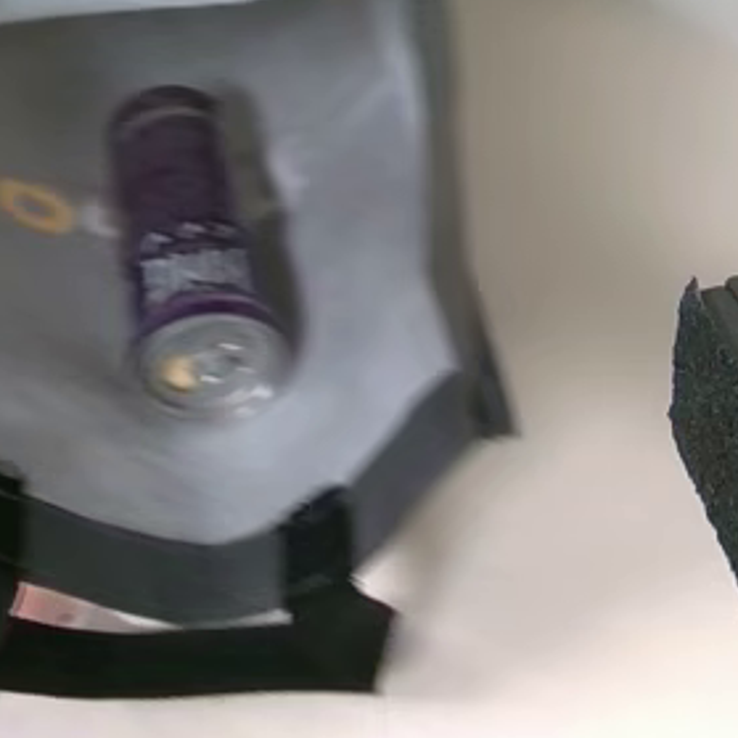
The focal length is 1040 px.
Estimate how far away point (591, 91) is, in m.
0.51
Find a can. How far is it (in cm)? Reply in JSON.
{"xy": [210, 347], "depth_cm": 36.3}
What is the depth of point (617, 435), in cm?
41.3
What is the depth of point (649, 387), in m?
0.42
